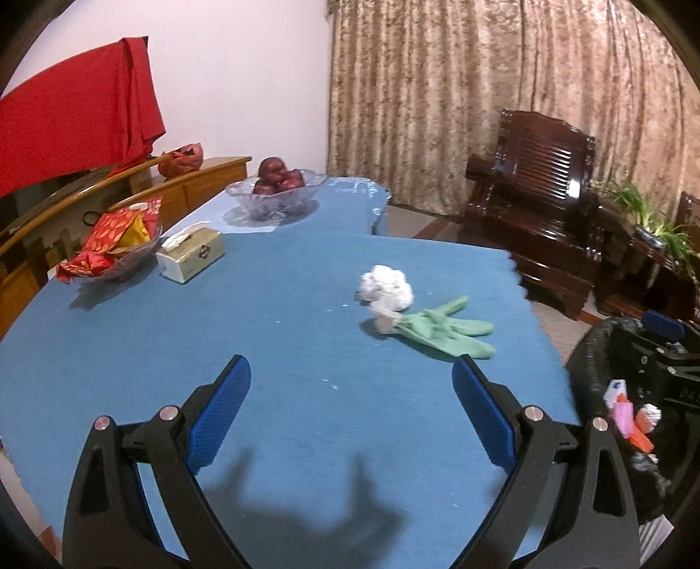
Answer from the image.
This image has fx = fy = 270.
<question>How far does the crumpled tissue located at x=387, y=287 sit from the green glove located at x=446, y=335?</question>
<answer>Around 10.0 cm, point to point.</answer>
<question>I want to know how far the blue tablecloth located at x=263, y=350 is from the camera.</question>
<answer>Its depth is about 30.6 cm.</answer>
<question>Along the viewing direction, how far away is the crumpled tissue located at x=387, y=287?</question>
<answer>The camera is 35.2 cm from the crumpled tissue located at x=387, y=287.</answer>
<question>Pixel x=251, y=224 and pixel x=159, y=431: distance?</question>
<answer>Best guess: 64.3 cm.</answer>
